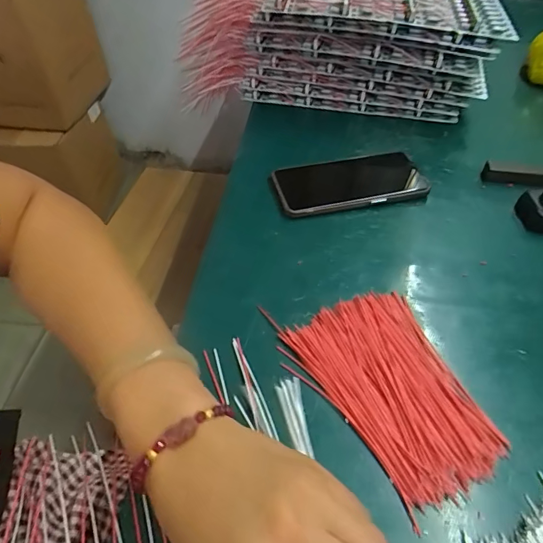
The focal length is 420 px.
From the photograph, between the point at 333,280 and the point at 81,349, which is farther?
the point at 333,280

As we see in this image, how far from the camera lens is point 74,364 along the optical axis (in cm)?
122.9

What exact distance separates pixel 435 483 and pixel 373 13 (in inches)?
18.47

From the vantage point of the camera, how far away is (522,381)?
0.321 meters

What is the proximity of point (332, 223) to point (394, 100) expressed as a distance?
8.87 inches

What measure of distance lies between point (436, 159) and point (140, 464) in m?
0.445

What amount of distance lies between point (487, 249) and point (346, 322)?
0.565 ft

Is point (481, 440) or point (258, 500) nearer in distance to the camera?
point (258, 500)

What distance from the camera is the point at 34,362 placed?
1.221m

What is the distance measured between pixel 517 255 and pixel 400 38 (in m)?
0.282

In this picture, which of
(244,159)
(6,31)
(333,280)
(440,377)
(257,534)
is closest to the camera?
(257,534)

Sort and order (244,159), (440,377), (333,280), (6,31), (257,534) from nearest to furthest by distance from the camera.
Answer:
(257,534) < (440,377) < (333,280) < (244,159) < (6,31)

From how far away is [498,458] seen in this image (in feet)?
0.925

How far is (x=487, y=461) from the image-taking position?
27.4 centimetres

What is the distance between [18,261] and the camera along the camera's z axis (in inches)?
11.13

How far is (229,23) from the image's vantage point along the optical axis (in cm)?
55.9

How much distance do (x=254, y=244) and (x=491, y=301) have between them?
219 millimetres

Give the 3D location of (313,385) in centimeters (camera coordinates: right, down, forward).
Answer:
(3.1, 8.5, 31.3)

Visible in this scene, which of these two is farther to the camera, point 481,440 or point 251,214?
point 251,214

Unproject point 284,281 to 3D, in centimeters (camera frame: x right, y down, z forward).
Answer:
(1.1, 0.9, 37.9)

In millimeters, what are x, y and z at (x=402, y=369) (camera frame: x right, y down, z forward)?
(99, 74, 317)

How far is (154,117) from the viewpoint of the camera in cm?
145.8

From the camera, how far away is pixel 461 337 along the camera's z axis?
1.149 ft
